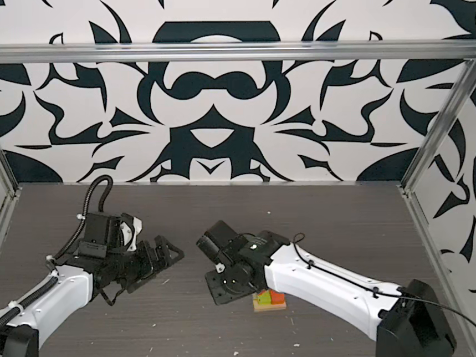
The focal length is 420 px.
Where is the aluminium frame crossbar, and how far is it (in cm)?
(74, 49), 96.6 cm
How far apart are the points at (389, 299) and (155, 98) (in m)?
0.769
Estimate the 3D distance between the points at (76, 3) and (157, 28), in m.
0.176
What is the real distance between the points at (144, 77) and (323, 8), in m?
0.429
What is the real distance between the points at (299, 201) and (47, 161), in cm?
74.4
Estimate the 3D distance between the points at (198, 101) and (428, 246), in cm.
73.8
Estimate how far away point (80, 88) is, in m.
1.035
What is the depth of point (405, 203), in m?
1.234
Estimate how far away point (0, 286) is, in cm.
105.1
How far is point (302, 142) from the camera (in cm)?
117.8
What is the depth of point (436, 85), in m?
1.039
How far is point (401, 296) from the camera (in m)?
0.511
